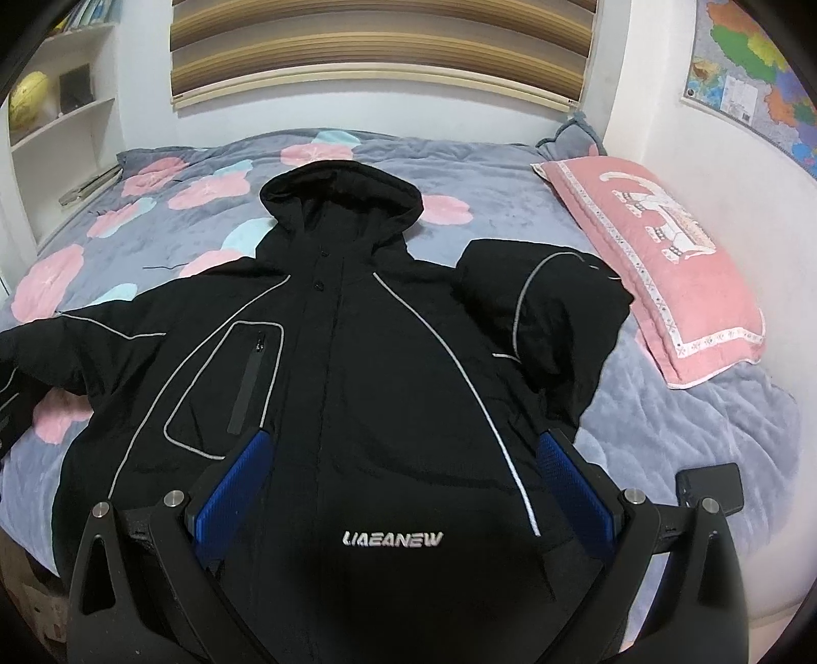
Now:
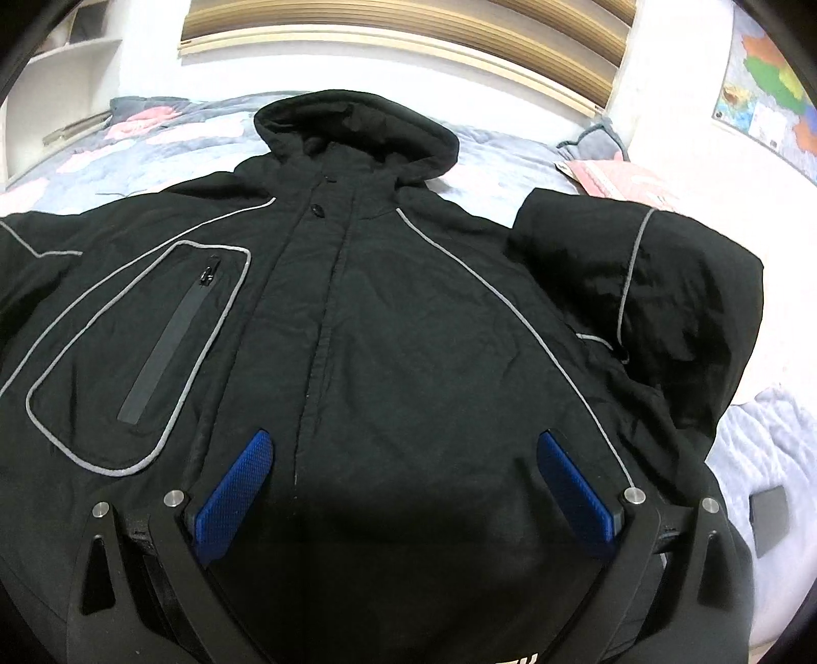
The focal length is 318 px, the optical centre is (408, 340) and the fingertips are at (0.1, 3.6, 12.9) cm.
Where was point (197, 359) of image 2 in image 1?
[266, 397]
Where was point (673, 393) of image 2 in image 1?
[548, 395]
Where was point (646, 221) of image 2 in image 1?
[533, 273]
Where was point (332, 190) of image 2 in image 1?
[327, 263]
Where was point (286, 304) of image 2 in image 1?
[308, 357]
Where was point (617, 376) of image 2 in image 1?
[511, 383]
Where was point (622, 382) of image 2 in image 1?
[513, 388]
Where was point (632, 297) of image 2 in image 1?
[519, 332]
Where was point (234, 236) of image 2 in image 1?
[268, 312]
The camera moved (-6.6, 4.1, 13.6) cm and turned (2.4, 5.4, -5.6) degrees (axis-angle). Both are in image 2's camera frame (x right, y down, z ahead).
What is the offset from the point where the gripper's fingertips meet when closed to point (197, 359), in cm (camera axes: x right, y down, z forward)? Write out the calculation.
Same point in image 1: (266, 397)
Lens distortion: too large to triangulate
Depth by eye ≈ 13.1 cm
Right of the camera ≈ -10.4 cm
Down from the camera ≈ 0.9 cm
From the fingertips = (right, down, depth) − fingertips = (-10.4, 0.9, 13.1) − (0.1, 3.6, 12.9) = (-10.5, -2.7, 0.2) cm
Between the fingers? no
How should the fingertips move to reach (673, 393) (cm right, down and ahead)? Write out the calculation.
Same point in image 1: (548, 395)
Lens distortion: too large to triangulate
Depth by eye ≈ 14.4 cm
Right of the camera ≈ 16.5 cm
Down from the camera ≈ 3.3 cm
From the fingertips = (right, down, depth) − fingertips = (16.5, 3.3, 14.4) − (0.1, 3.6, 12.9) = (16.4, -0.3, 1.5) cm
Between the fingers? no
